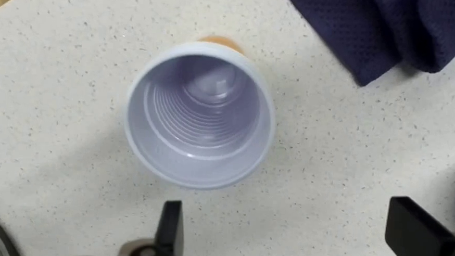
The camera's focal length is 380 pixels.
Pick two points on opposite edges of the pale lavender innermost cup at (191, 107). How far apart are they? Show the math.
Physical size ≈ 10.1 cm
Edges: (157, 57), (241, 179)
Apparent size = √((241 - 157)² + (179 - 57)²) = 148 px
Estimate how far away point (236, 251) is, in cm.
43.9
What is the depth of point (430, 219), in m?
0.134
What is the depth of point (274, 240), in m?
0.428
